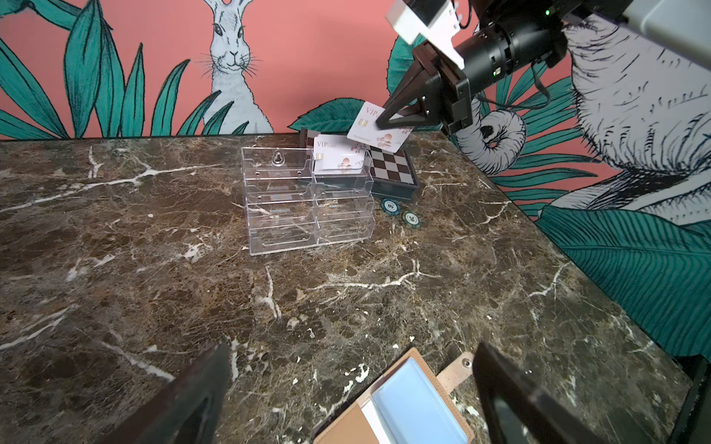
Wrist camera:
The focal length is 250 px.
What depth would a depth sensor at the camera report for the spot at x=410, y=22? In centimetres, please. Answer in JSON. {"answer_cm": 23.4}
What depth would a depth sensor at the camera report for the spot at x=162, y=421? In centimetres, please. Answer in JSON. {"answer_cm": 6.4}
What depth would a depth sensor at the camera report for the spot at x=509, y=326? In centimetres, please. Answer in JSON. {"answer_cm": 39.8}
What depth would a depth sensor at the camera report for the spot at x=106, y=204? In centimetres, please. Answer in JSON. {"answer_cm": 34.1}
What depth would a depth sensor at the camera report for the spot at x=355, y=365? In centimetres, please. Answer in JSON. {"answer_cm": 30.1}
